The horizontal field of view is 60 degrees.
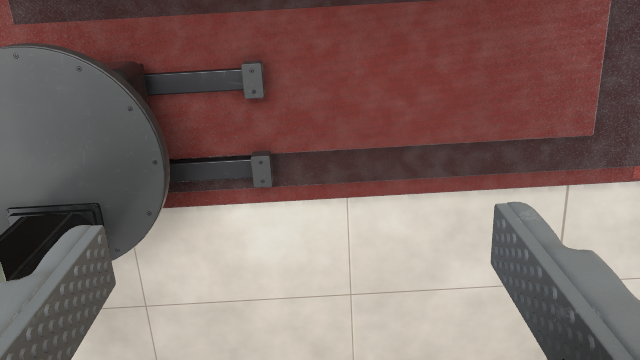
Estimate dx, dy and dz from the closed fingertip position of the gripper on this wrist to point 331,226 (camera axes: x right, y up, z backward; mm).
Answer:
(32, -89, -1124)

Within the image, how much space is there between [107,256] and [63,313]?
0.099 ft

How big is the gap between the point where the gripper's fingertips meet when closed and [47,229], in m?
0.89

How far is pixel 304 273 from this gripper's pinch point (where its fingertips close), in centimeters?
118.6

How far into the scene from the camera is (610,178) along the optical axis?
4.080ft

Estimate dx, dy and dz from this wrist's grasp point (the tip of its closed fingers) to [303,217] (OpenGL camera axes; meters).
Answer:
(-0.032, -0.067, -1.114)

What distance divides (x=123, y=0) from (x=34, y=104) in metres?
0.28

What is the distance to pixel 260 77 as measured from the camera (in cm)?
109.5

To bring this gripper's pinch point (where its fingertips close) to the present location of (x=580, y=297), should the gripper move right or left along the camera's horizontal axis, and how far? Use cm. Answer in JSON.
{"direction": "right", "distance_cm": 5.9}

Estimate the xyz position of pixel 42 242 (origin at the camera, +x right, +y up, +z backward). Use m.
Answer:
(-0.438, -0.099, -0.880)

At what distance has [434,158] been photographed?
121.0 cm

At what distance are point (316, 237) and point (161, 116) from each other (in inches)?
17.29

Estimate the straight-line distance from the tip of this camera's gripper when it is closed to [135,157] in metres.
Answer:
0.86

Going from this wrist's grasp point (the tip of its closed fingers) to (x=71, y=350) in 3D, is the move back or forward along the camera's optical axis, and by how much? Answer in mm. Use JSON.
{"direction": "back", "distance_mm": 29}

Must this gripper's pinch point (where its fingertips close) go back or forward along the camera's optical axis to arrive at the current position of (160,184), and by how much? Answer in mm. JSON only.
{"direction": "forward", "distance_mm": 820}

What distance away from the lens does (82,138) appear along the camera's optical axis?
95.0cm

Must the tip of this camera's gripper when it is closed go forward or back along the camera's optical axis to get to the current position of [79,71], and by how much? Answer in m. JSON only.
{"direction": "forward", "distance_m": 0.745}

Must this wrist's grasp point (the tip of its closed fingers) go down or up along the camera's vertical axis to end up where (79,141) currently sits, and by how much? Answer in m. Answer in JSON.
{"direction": "up", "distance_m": 0.084}

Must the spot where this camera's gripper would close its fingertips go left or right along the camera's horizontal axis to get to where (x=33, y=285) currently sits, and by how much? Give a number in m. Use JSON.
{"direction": "left", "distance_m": 0.060}

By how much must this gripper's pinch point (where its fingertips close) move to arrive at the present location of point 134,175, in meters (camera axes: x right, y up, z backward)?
(-0.319, 0.027, -0.813)
